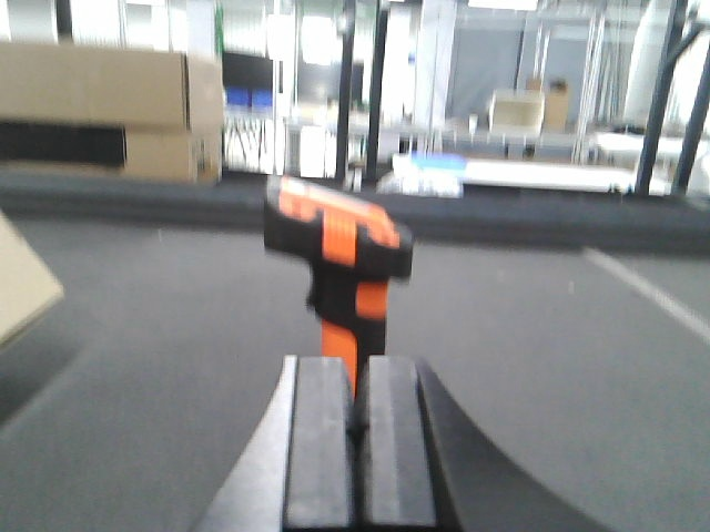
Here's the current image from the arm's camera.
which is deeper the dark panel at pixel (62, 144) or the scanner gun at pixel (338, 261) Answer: dark panel
